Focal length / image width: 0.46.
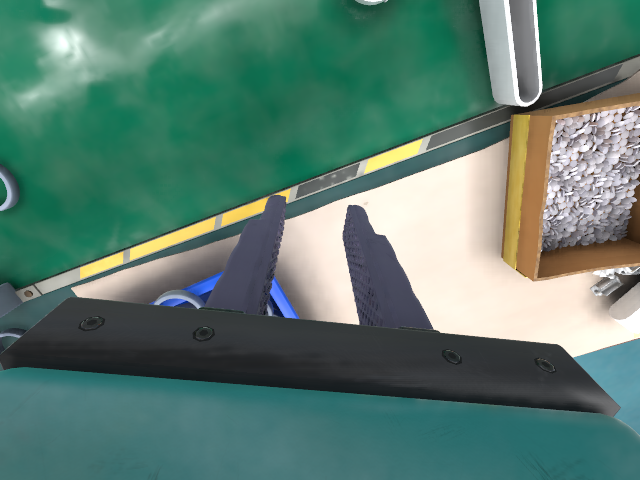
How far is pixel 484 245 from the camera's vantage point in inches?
12.72

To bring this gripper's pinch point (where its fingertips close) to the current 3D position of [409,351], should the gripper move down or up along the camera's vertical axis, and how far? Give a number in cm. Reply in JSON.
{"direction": "down", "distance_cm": 4.2}

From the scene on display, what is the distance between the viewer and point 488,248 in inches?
12.78

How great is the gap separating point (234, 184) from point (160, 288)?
14.2cm

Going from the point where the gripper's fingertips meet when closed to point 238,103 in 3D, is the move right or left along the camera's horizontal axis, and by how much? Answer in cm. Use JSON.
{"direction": "left", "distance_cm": 6.8}

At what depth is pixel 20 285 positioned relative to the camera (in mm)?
335

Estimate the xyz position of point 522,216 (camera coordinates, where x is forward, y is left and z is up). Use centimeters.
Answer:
(28.2, -18.4, 2.1)

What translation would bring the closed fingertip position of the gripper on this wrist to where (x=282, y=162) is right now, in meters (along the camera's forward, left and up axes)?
(0.085, 0.032, 0.058)

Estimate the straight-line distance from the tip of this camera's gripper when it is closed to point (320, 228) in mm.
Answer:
103

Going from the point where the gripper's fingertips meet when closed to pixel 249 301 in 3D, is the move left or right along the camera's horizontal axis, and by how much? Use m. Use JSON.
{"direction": "left", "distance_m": 0.020}

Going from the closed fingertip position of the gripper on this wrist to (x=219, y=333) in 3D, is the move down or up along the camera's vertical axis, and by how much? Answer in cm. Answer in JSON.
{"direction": "down", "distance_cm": 3.7}

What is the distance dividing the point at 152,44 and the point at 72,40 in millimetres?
63

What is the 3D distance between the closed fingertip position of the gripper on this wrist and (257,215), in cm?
11.5

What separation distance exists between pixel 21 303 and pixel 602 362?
198.1cm

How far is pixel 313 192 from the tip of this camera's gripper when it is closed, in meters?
0.097

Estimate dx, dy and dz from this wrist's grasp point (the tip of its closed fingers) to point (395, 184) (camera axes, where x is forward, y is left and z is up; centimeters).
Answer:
(8.8, -7.5, 3.8)

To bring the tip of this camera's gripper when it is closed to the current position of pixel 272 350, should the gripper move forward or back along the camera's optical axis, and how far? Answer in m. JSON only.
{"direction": "back", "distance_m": 0.139}

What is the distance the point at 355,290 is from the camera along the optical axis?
147 millimetres

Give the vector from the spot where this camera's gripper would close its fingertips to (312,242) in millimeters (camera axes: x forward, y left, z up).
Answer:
(109, 4, -18)

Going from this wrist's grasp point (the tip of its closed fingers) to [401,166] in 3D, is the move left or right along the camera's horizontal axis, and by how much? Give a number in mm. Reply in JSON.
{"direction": "right", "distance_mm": 80}
